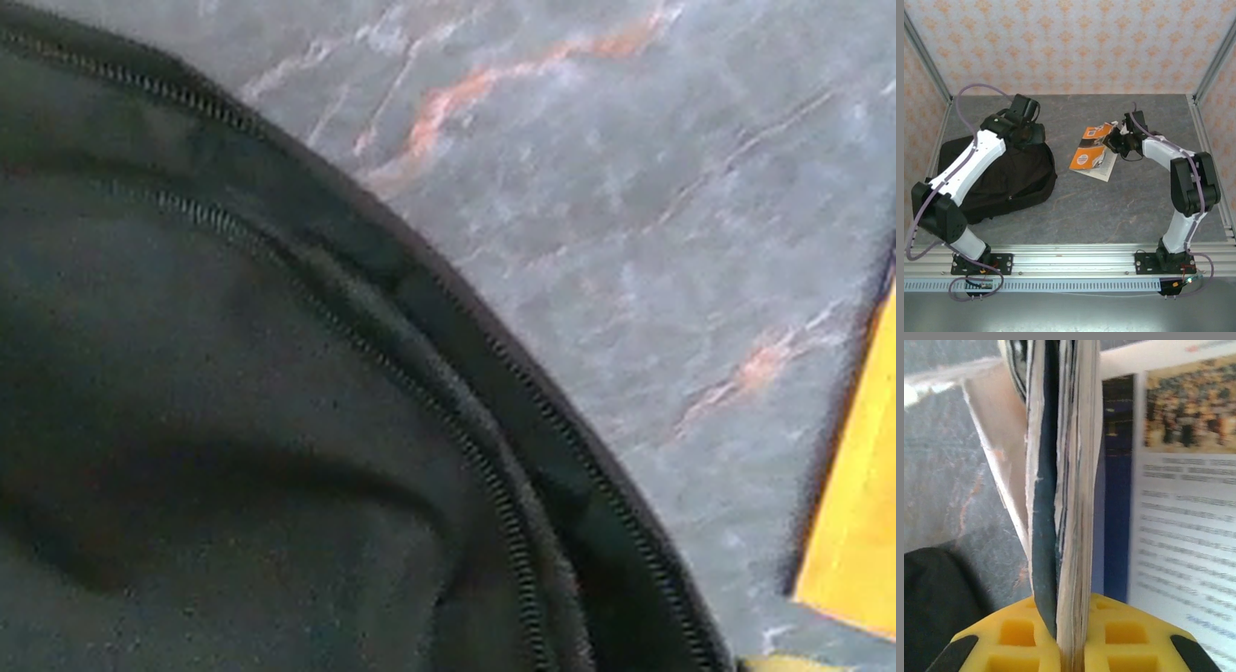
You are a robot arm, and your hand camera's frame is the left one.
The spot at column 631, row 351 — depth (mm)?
311 mm.
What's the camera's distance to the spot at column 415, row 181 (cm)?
30.8 cm.
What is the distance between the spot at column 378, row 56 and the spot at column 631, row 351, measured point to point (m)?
0.106 m.
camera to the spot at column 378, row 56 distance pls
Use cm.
31.1 cm.
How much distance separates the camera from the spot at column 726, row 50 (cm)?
32.4 cm.
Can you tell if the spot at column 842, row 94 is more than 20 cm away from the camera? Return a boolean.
True
